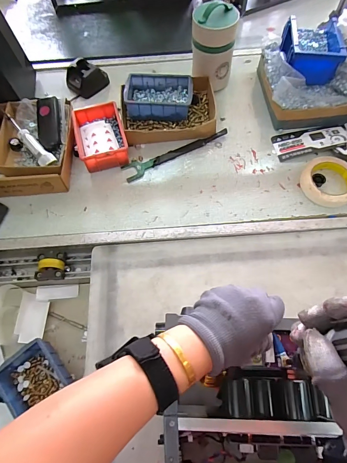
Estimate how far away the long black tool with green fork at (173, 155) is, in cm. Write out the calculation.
Opposite edges: (126, 178), (226, 129)
True span ≈ 24.1 cm
Apparent span = sqrt((226 - 126)^2 + (178 - 129)^2) = 111 px
Focal length ≈ 300 px
Depth = focal length * true span / apparent span = 300 * 24.1 / 111 = 65.1 cm
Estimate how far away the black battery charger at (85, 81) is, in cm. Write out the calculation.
Opposite edges: (72, 62), (98, 92)
True span ≈ 9.8 cm
Apparent span = sqrt((98 - 72)^2 + (92 - 62)^2) = 40 px
Depth = focal length * true span / apparent span = 300 * 9.8 / 40 = 73.5 cm
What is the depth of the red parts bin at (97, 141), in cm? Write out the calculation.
Opposite edges: (94, 105), (107, 169)
True span ≈ 14.1 cm
Apparent span = sqrt((107 - 94)^2 + (169 - 105)^2) = 65 px
Depth = focal length * true span / apparent span = 300 * 14.1 / 65 = 65.1 cm
